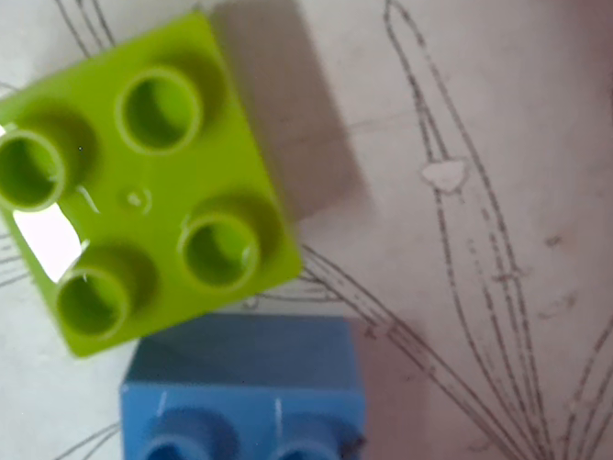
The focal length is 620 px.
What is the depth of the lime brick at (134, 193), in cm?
7.2
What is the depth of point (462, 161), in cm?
8.9
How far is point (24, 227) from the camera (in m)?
0.073
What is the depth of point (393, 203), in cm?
9.1
